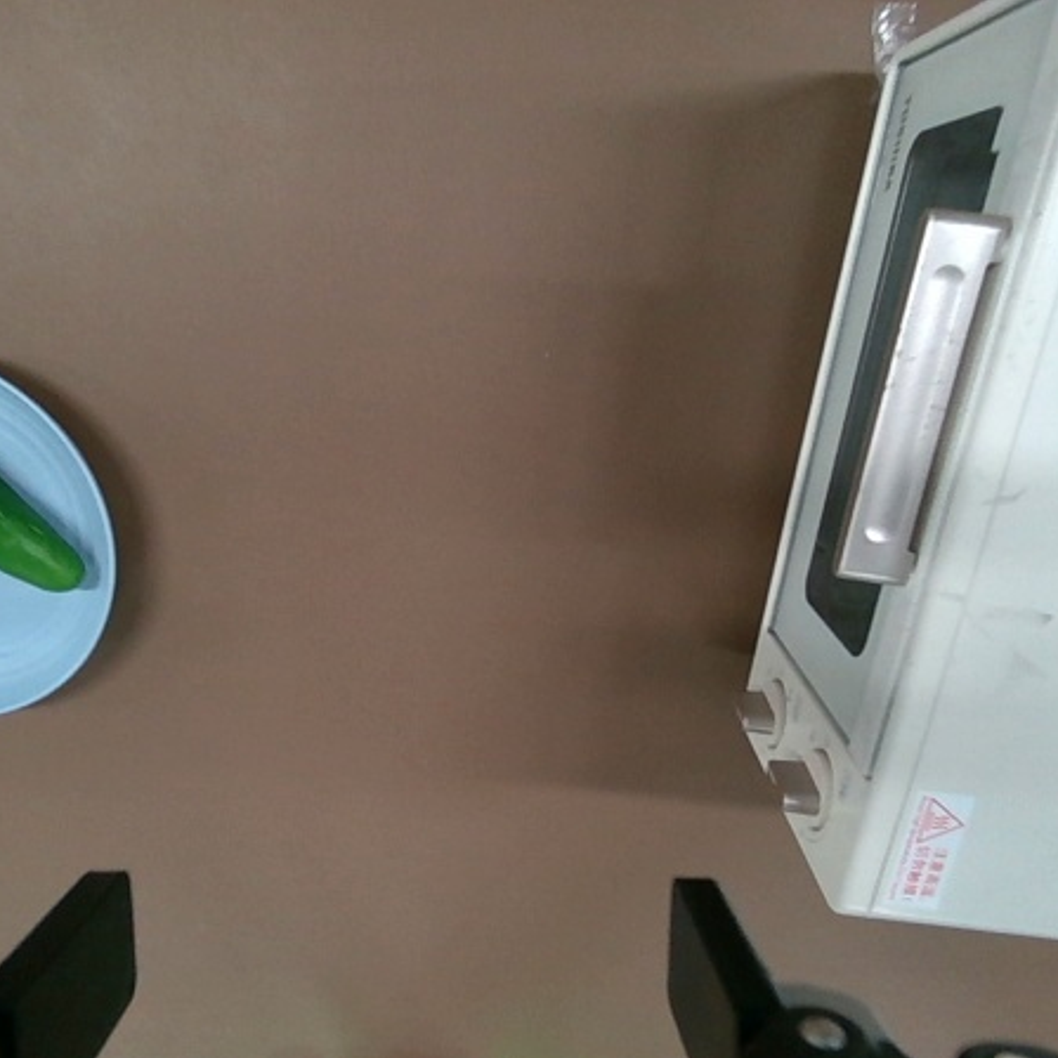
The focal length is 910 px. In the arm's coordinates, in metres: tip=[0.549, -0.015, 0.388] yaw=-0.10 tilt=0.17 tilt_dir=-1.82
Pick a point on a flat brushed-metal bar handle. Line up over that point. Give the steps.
Flat brushed-metal bar handle: pixel (917, 395)
Going straight down, the gripper lands at: (477, 458)
Offset right in the picture ≈ 0.162 m
Offset up in the picture ≈ 0.055 m
Picture right, in the arm's axes = (cos(yaw), sin(yaw)) = (cos(-0.10), sin(-0.10)) = (0.995, -0.100)
Picture up, in the arm's axes = (-sin(yaw), cos(yaw)) = (0.100, 0.995)
Move = offset right * picture right + offset up * picture up = 0.162 * (0.995, -0.100) + 0.055 * (0.100, 0.995) = (0.167, 0.039) m
Goal = tip + move = (0.549, -0.015) + (0.167, 0.039) = (0.716, 0.024) m
Distance to move = sqrt(0.167^2 + 0.039^2) = 0.171 m
Already lined up (within 0.02 m)? 0.171 >= 0.02, so no
